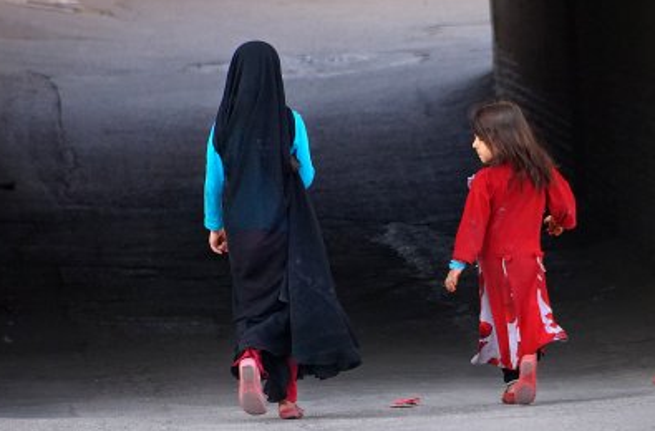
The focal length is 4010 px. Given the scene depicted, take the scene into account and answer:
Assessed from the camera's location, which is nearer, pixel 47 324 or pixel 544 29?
pixel 47 324

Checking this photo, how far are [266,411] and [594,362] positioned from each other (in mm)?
3825

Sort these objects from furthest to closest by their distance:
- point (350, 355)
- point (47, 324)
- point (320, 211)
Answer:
1. point (320, 211)
2. point (47, 324)
3. point (350, 355)

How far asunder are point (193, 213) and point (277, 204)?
11.8 meters

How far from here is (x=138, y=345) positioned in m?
20.2

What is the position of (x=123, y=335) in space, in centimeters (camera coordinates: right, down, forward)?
(-105, 62, 2060)

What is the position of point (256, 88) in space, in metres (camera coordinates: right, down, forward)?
(-0.25, -0.45, 14.19)

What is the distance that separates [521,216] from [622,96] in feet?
29.9

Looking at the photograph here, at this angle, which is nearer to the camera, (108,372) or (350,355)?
(350,355)

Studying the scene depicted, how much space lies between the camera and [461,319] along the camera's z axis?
70.2 ft

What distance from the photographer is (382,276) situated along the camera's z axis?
76.7 feet

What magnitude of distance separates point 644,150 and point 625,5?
133 centimetres

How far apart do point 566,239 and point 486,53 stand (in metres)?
13.2

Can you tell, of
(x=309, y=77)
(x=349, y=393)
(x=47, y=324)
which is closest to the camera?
(x=349, y=393)

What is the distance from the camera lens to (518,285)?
15.2 meters

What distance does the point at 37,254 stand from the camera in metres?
24.0

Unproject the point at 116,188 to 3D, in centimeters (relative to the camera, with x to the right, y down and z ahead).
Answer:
(-145, -19, 2755)

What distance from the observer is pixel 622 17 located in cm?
2417

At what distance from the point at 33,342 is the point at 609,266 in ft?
13.8

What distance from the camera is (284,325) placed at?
14.7 metres

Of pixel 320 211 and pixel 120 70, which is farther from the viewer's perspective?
pixel 120 70

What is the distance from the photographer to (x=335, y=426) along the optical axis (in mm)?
14164

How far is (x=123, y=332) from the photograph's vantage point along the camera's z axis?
2073cm
